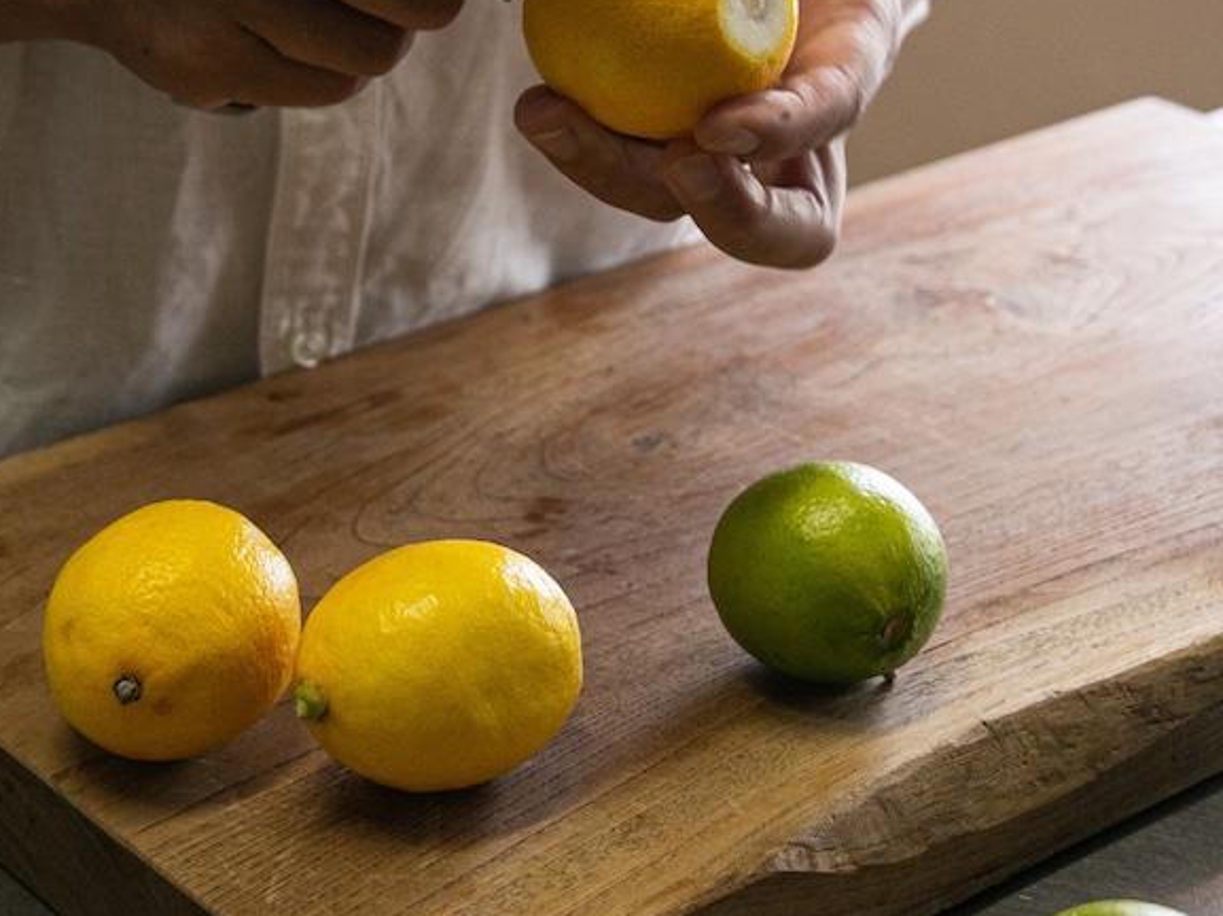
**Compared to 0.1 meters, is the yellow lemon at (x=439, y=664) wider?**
no

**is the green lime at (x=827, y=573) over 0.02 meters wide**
yes

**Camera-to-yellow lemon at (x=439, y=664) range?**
0.714 meters

